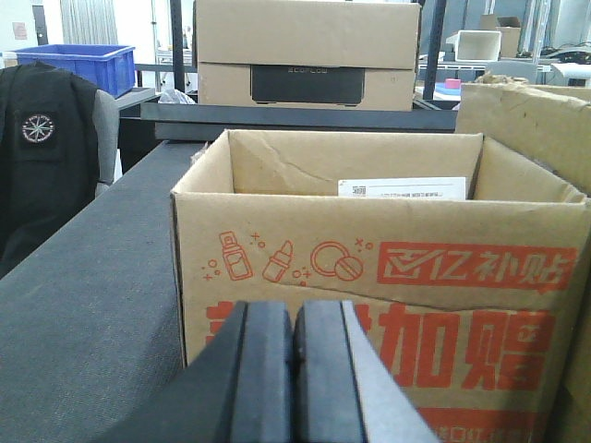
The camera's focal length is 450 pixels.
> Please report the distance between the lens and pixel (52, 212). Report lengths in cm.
Roughly 109.3cm from the viewpoint.
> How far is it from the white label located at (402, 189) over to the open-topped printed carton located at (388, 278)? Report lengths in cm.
Around 13.5cm, point to point.
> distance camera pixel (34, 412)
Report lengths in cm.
Estimated at 30.5cm.
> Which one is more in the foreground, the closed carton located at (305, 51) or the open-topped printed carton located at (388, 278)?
That's the open-topped printed carton.
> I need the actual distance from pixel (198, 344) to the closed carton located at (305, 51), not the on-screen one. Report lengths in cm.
I get 82.9cm.
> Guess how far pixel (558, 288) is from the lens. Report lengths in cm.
About 22.8cm from the camera.
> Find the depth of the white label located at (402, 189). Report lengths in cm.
Estimated at 35.3cm.
